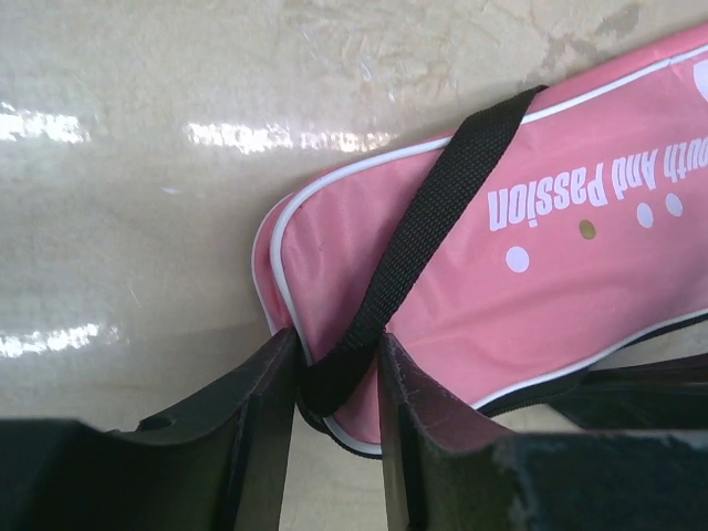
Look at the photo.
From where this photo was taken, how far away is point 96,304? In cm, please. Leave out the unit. 14.0
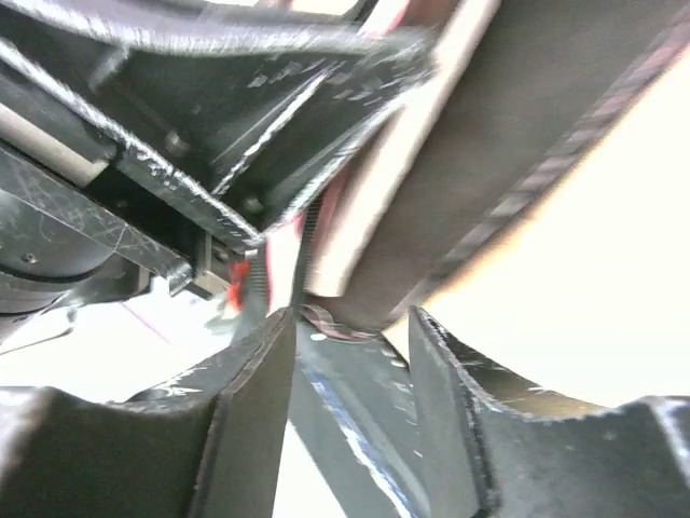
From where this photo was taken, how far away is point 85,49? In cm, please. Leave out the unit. 9.8
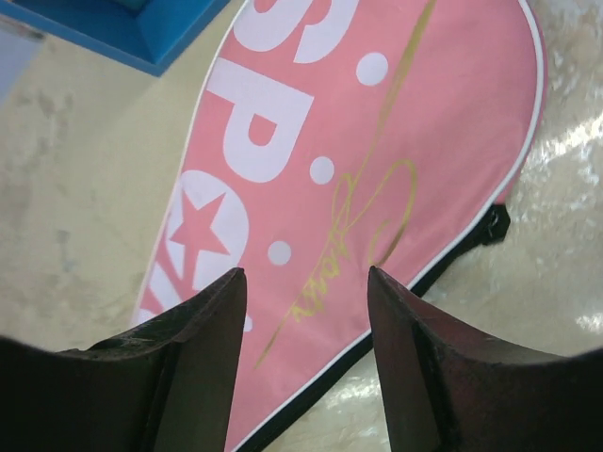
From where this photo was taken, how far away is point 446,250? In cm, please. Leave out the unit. 21.3
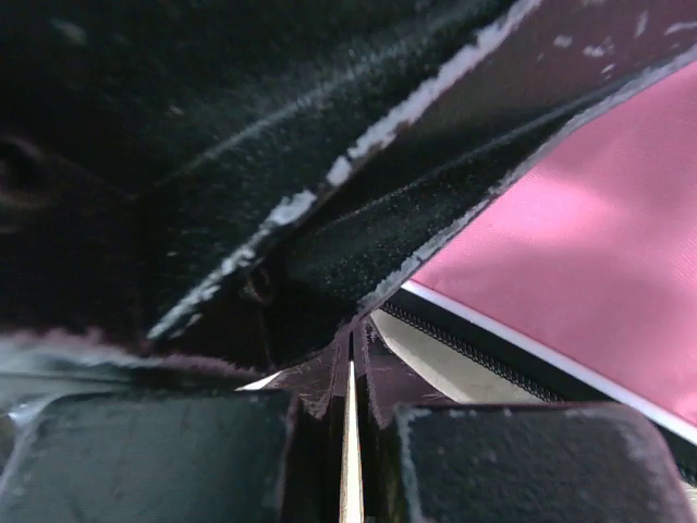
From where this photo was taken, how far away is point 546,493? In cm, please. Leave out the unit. 2.9
